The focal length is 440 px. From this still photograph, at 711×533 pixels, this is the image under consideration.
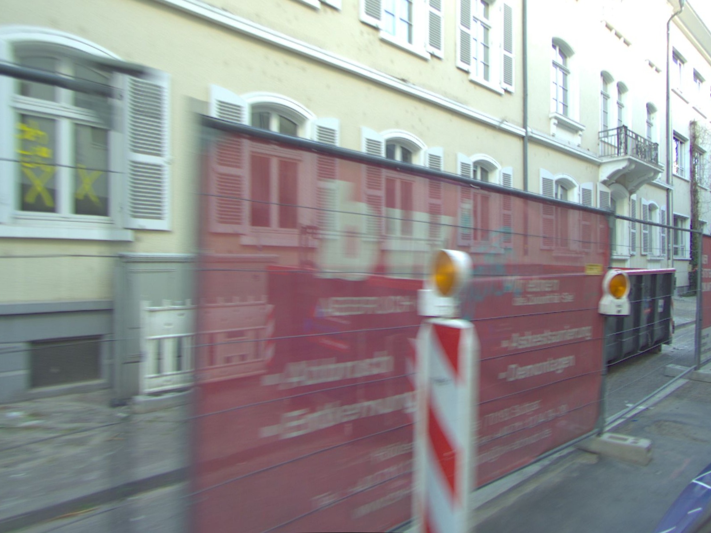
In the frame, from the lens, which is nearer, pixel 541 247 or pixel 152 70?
pixel 152 70

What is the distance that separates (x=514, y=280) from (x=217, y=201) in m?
1.98

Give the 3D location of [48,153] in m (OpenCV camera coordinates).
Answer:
(-3.63, -1.29, 5.16)

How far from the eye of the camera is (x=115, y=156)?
559 cm

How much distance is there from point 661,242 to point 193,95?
22307 mm

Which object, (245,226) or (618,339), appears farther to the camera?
(618,339)

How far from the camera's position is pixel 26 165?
375 inches

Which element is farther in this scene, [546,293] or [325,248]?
[546,293]

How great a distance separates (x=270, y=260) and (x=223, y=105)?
1.81ft

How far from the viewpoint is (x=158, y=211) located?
1336 millimetres

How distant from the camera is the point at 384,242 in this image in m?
1.97

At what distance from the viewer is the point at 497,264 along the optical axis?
2.69m

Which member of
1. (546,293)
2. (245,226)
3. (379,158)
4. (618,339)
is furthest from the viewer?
(618,339)

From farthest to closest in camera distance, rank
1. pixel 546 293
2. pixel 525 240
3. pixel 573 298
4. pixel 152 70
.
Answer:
1. pixel 573 298
2. pixel 546 293
3. pixel 525 240
4. pixel 152 70

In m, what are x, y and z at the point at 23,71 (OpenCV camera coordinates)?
(-0.90, -0.51, 1.18)

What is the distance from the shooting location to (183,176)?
234 inches

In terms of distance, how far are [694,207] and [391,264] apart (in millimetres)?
27009

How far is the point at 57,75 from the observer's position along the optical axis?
4.12 feet

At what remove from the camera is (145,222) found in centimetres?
137

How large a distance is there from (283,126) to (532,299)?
2.11 metres

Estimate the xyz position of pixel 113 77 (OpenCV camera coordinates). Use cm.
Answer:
(-75, -56, 135)

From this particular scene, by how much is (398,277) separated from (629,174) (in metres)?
17.8

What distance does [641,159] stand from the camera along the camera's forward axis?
48.9 ft
